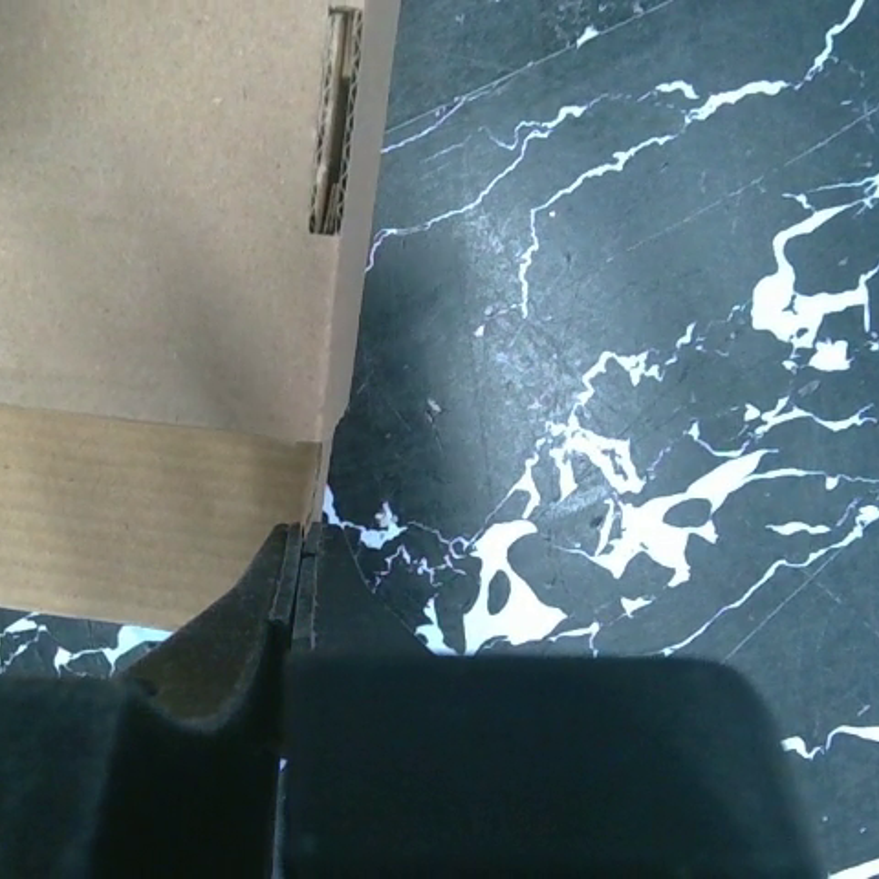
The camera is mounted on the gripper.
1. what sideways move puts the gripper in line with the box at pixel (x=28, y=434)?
5.8 cm to the left.
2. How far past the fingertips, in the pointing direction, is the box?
2.7 cm.
